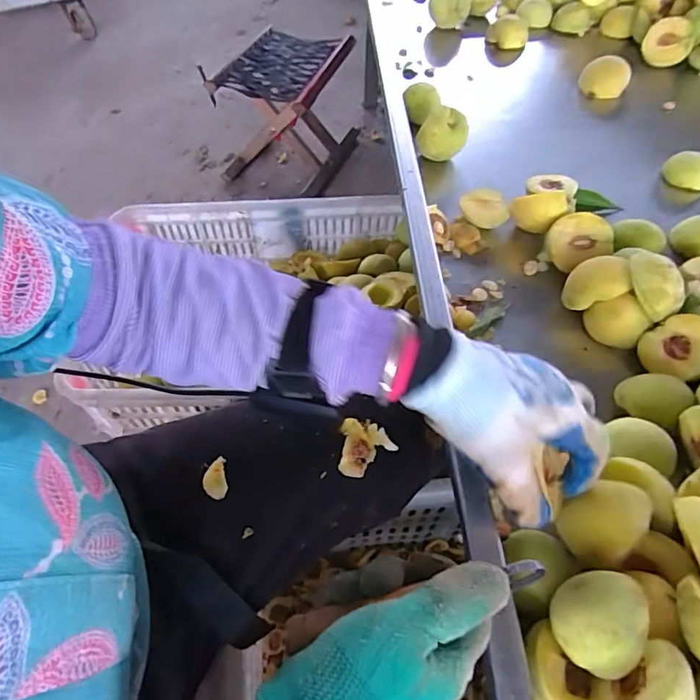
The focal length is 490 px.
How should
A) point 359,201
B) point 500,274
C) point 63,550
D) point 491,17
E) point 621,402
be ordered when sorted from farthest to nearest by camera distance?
point 491,17, point 359,201, point 500,274, point 621,402, point 63,550

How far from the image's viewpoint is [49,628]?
0.197 m

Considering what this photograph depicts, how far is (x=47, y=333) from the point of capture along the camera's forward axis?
0.751ft

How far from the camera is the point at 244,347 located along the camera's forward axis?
0.279 m

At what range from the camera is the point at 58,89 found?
4.924 feet

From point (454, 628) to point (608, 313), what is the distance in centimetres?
32.6

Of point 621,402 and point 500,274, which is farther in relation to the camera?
point 500,274

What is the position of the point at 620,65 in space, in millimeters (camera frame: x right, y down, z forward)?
(344, -365, 672)

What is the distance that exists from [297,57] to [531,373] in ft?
3.306

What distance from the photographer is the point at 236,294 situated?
279 mm

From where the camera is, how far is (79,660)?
204 mm

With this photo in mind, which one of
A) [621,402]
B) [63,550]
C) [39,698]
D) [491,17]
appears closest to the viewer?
[39,698]

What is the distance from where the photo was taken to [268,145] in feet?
3.895

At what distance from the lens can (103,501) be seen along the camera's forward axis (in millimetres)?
252

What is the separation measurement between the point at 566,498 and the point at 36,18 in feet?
6.852

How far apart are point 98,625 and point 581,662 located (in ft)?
0.856

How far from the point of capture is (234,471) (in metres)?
0.389

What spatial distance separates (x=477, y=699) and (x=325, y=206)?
25.92 inches

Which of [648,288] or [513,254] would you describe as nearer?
[648,288]

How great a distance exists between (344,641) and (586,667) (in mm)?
159

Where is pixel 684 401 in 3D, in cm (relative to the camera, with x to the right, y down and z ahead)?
(25.6, 4.1, 40.0)

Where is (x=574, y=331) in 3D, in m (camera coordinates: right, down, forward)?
(0.202, -0.016, 0.466)

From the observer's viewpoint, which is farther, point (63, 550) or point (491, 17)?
point (491, 17)
